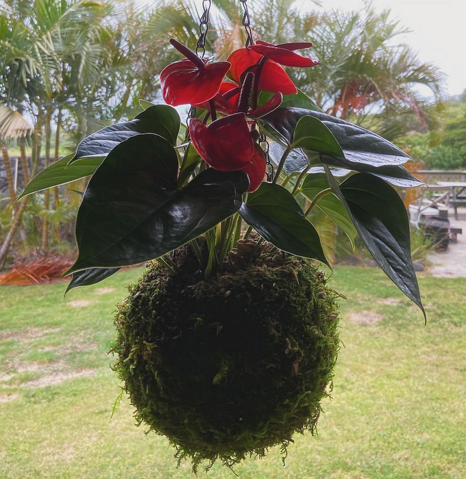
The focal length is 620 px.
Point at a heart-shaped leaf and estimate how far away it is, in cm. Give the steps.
Pixel: (149, 205)
Edge pixels: (76, 231), (242, 171)
Size in pixels = √((242 − 76)² + (231 − 171)²) = 177 px
Actual size ≈ 13.7 cm
Distance = focal length × actual size / size in pixels = 620 × 13.7 / 177 = 48.0 cm
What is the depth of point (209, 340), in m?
0.62
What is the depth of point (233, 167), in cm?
52.7
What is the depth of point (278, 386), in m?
0.63
